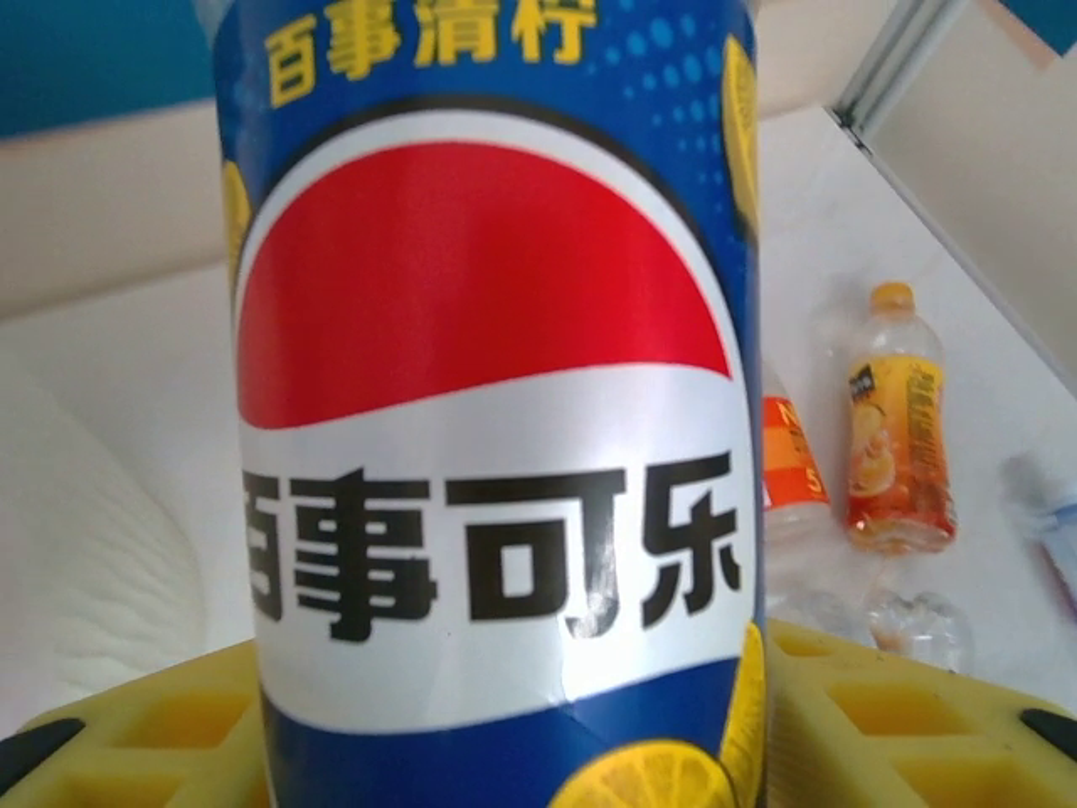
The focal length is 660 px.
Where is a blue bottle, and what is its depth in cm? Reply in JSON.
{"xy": [490, 423], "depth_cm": 5.3}
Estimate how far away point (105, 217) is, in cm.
42.8
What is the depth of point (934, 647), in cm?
42.3
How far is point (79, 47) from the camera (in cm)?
34.0
